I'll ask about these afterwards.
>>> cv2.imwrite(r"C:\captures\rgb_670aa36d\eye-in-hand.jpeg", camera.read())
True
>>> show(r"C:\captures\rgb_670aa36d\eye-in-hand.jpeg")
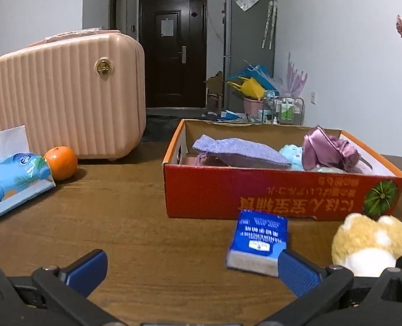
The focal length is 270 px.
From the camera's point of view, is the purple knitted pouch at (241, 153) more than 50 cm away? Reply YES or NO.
NO.
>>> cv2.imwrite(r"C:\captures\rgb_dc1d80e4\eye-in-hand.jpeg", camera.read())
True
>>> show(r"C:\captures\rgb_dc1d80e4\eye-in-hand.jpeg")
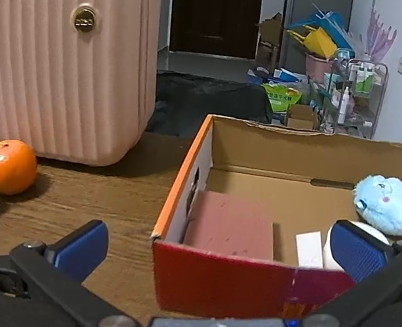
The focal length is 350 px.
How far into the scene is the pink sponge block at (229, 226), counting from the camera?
Approx. 28.7 cm.
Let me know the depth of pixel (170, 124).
Approx. 122.6 cm.
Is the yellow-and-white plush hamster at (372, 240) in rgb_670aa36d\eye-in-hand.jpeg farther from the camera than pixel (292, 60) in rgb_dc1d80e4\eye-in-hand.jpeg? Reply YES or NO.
NO.
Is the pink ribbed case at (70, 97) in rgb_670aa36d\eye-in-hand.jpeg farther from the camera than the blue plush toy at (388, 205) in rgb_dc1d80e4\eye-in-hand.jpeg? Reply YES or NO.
YES.
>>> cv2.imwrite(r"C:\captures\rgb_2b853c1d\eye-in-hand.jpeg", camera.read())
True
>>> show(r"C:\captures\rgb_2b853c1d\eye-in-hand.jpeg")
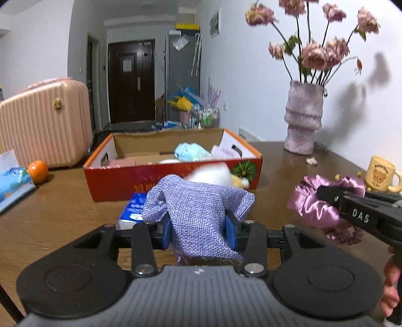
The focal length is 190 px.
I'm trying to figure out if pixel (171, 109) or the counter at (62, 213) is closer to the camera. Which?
The counter at (62, 213).
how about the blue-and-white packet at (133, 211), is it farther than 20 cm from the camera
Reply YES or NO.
YES.
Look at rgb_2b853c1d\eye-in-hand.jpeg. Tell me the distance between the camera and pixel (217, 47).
Approx. 185.5 cm.
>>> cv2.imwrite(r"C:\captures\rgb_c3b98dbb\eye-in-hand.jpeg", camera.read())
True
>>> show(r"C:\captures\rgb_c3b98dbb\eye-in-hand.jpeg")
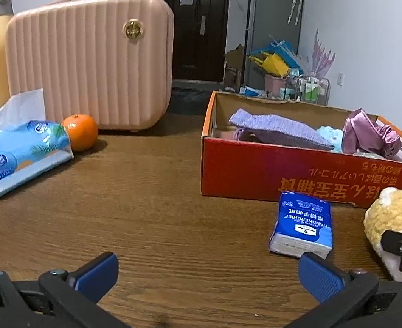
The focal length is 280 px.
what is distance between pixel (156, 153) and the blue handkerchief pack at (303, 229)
Approx. 24.9 cm.
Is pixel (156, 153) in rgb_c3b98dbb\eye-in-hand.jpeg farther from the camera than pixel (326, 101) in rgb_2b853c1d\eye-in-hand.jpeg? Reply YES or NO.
NO.
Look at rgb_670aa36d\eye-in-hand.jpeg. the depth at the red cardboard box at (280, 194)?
Approx. 30.2 cm.
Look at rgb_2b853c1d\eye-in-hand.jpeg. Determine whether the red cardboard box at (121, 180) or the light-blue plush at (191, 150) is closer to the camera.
The red cardboard box.
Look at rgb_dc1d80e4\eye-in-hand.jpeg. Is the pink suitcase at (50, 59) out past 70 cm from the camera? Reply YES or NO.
NO.
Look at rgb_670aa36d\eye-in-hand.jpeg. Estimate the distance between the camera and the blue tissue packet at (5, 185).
Approx. 29.9 cm.
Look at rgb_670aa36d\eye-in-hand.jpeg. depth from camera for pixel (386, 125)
Approx. 94.4 cm.
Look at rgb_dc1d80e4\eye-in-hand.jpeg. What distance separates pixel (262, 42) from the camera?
Approx. 413.6 cm.
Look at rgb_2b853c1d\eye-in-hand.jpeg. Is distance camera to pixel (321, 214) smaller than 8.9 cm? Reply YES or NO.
NO.
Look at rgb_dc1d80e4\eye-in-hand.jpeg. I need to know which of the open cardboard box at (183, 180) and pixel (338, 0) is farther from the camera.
Pixel (338, 0).
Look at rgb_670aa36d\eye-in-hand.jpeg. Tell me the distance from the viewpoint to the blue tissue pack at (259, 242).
Approx. 23.9 cm.
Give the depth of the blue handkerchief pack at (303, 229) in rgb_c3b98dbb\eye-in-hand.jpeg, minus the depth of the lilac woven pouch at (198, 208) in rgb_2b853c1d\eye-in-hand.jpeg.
10.2 cm.
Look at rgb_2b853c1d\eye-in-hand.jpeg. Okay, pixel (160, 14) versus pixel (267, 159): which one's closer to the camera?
Pixel (267, 159).
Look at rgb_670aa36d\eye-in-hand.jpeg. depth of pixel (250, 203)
Approx. 30.9 cm.
